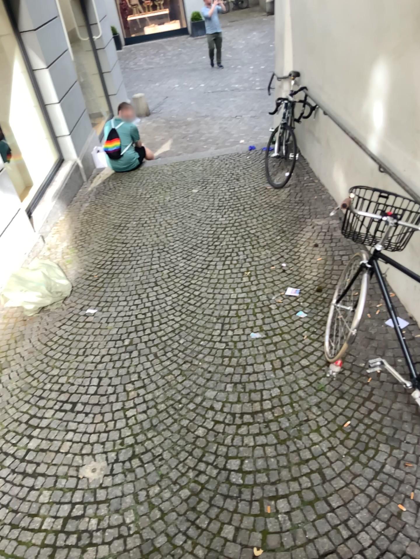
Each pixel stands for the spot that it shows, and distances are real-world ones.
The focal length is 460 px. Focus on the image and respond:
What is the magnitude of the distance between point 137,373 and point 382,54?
251 centimetres

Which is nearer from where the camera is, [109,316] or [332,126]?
[109,316]

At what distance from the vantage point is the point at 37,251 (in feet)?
14.8

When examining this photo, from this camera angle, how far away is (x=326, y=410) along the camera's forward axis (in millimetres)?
2520

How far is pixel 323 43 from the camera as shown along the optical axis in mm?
4148

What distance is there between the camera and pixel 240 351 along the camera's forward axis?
3.04 meters

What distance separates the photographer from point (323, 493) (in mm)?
2146

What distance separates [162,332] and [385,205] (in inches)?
69.4

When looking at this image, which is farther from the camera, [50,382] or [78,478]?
[50,382]

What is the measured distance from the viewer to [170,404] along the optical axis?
275 centimetres

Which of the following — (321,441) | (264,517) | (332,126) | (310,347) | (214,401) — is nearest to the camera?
(264,517)

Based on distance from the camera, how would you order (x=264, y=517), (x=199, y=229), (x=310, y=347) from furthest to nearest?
(x=199, y=229)
(x=310, y=347)
(x=264, y=517)

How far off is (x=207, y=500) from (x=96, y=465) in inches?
25.4

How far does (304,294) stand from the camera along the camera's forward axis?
3467 millimetres

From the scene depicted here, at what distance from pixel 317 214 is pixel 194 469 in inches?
114

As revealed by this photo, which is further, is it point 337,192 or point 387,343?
point 337,192

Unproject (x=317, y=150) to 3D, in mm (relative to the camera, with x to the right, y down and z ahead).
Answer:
(1138, -1294, 4859)

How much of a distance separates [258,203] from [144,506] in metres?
3.39

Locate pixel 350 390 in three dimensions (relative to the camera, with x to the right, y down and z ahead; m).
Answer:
(0.79, 0.66, 2.60)

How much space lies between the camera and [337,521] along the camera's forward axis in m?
2.03

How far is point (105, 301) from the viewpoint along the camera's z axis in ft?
12.3

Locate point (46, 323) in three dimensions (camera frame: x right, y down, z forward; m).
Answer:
(-1.27, 0.39, 3.59)

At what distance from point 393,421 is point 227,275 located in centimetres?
184
